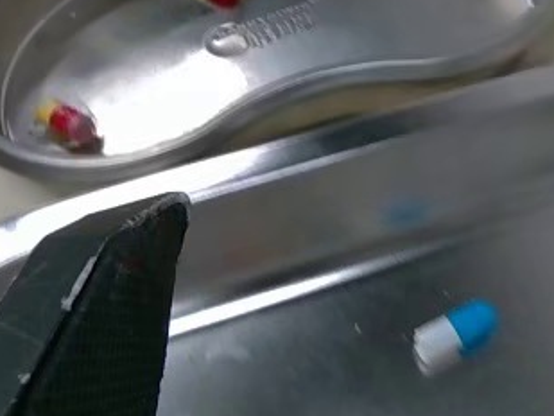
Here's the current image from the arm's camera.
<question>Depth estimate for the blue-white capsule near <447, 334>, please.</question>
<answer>157 millimeters</answer>
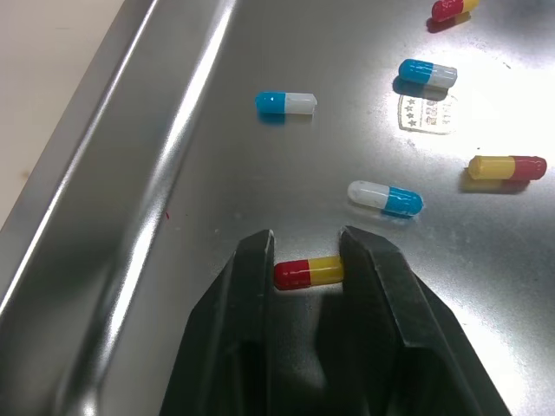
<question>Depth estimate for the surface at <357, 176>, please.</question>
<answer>111 millimeters</answer>
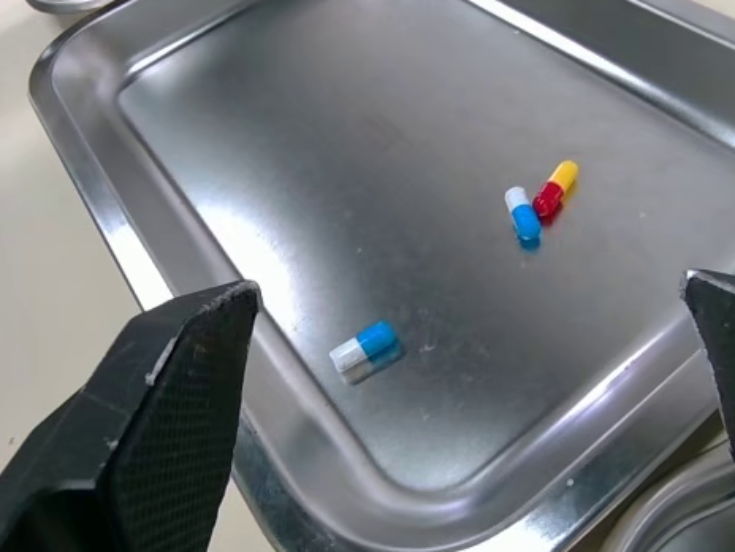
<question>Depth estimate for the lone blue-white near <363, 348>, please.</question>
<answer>183 millimeters</answer>
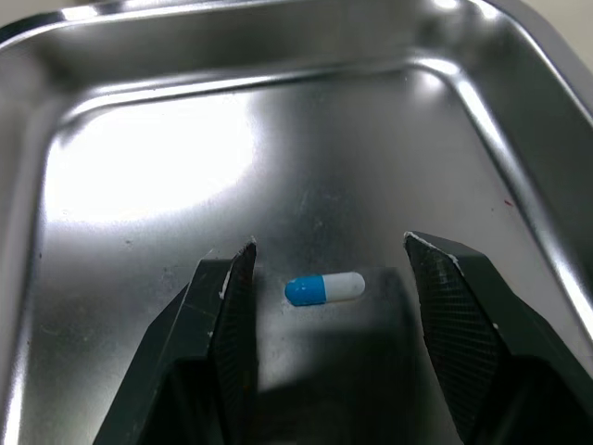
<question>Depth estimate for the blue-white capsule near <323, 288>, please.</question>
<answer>102 millimeters</answer>
